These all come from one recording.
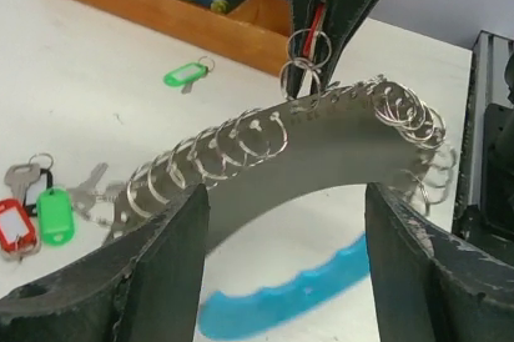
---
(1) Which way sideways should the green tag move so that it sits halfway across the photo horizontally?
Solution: right
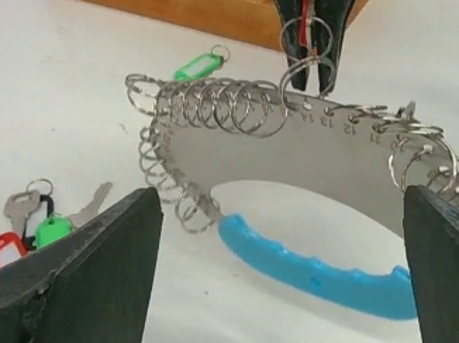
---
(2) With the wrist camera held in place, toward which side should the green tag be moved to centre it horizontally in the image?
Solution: right
